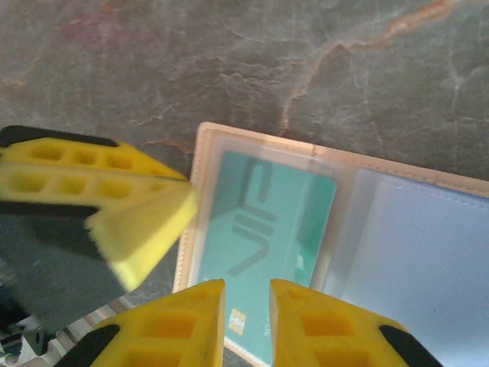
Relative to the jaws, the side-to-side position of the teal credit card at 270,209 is 1.0cm right.
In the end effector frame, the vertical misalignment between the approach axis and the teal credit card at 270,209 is 0.4cm up.
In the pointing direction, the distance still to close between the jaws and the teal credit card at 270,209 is 4.4cm.
